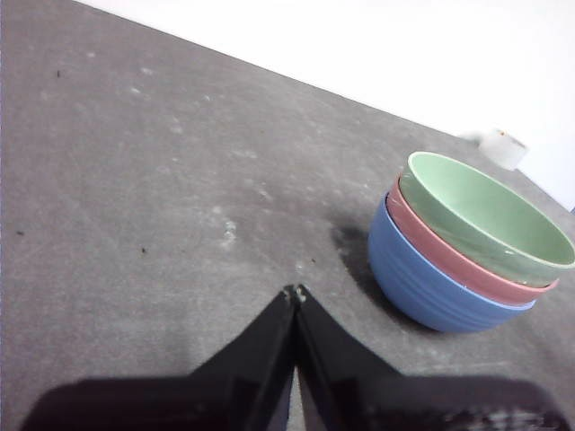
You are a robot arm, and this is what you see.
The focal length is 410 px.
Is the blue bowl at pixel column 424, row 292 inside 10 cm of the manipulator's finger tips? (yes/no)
no
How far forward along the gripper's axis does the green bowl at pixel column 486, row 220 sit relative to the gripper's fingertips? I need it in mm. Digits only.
259
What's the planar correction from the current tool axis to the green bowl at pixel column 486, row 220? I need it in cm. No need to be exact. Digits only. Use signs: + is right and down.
19, 7
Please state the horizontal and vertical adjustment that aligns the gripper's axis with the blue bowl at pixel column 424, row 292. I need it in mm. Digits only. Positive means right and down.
102, 96
